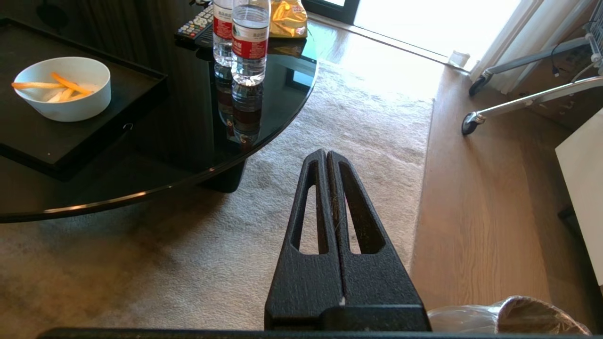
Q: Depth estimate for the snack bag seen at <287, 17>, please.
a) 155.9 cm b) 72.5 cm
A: b) 72.5 cm
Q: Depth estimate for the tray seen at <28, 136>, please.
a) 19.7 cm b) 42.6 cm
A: b) 42.6 cm
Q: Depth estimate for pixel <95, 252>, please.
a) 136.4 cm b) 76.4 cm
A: b) 76.4 cm
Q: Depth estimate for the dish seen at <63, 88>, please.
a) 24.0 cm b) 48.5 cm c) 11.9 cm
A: b) 48.5 cm
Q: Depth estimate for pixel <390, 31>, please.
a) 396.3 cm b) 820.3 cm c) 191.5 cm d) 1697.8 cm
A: c) 191.5 cm
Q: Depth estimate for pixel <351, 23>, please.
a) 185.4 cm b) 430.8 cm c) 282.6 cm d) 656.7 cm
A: a) 185.4 cm
